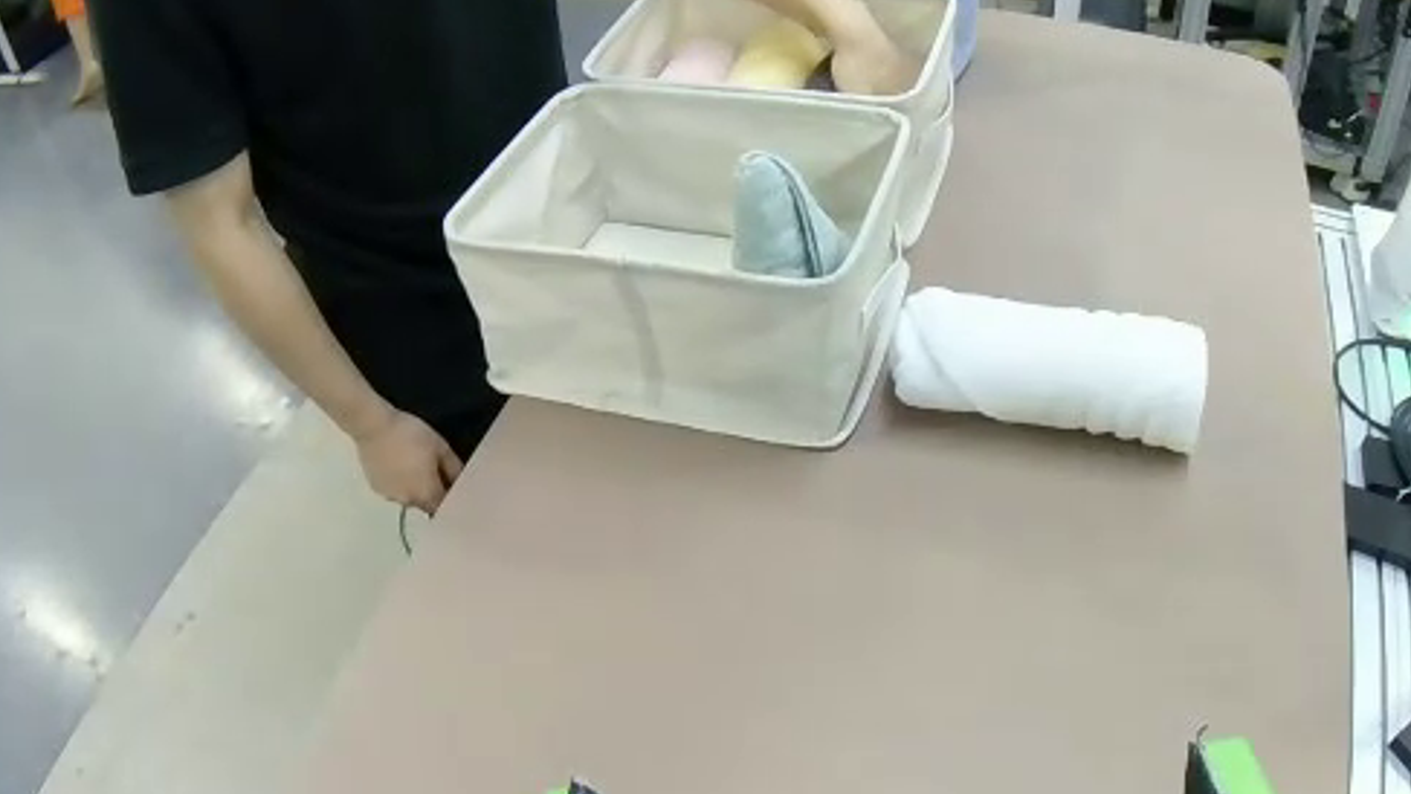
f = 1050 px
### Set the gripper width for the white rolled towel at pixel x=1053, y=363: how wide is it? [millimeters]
79 mm

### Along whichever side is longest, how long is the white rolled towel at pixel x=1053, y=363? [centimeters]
20.8 cm

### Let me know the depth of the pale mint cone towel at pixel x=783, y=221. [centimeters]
59.9 cm

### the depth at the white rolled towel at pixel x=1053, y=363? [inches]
26.0 in

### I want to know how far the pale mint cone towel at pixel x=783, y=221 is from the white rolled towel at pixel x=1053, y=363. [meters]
0.198 m

